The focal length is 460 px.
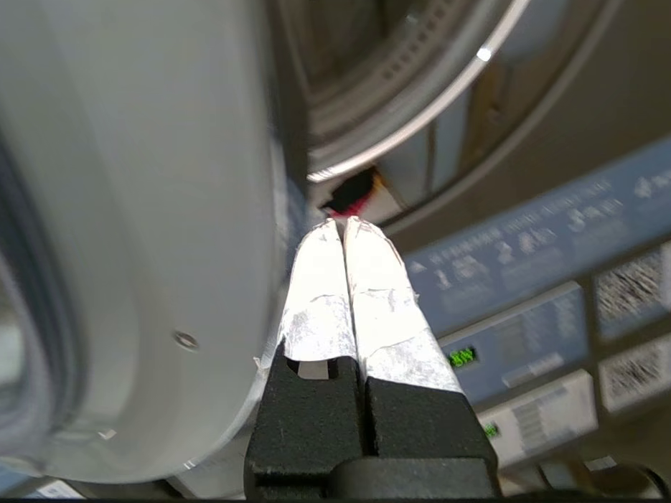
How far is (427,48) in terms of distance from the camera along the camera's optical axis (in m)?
0.338

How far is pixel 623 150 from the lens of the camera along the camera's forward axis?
41.1cm

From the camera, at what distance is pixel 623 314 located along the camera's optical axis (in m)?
0.515

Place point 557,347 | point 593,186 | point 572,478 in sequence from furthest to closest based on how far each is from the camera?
point 572,478, point 557,347, point 593,186

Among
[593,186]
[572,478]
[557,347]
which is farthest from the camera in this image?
[572,478]

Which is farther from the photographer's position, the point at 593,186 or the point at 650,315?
the point at 650,315

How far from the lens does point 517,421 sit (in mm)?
562

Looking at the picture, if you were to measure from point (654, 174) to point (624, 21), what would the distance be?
14.3 centimetres

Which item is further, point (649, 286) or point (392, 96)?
point (649, 286)

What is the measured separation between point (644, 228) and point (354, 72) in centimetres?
32.3

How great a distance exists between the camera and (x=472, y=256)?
1.402ft

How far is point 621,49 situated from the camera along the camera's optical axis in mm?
370

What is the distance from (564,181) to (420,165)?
134mm

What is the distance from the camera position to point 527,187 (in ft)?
1.330

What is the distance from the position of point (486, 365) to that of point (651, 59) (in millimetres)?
308

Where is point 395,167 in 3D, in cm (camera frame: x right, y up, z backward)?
(4.6, 6.6, -36.9)

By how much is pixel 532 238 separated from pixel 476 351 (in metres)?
0.131

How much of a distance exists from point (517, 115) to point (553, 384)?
12.79 inches

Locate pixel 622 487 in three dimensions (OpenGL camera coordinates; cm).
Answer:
(41.8, -34.5, -70.8)

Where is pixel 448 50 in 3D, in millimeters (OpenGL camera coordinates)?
(80, 144, -339)

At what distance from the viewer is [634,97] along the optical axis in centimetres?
39.2

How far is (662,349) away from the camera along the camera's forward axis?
0.564 meters

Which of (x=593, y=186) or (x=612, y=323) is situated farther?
(x=612, y=323)
